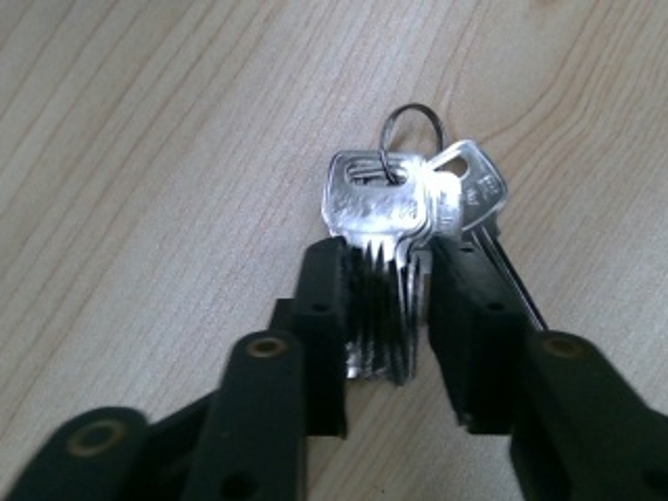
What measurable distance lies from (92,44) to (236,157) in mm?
47

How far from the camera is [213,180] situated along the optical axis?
0.114m

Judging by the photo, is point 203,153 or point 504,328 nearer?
point 504,328

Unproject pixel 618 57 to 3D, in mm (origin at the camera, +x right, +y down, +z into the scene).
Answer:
(72, -49, 112)

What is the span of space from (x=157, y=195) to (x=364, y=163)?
52mm

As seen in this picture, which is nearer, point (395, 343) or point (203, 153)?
point (395, 343)

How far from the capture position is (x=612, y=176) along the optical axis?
0.111m

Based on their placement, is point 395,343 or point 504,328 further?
point 395,343

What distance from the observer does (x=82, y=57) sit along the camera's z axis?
0.116m

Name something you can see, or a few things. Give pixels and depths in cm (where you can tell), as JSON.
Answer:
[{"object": "wooden table", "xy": [109, 157], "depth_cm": 11.5}, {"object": "wire ring", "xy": [412, 117]}]

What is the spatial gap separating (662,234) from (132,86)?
0.138 meters

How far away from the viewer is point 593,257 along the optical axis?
0.110m

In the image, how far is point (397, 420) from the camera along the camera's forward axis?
11.0cm

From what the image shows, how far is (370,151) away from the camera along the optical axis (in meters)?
0.110

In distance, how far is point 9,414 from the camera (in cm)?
11.4

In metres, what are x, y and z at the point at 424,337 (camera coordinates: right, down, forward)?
(0.019, 0.018, 0.095)

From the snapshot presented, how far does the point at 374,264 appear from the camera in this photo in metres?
0.093

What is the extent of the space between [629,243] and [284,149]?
0.089m
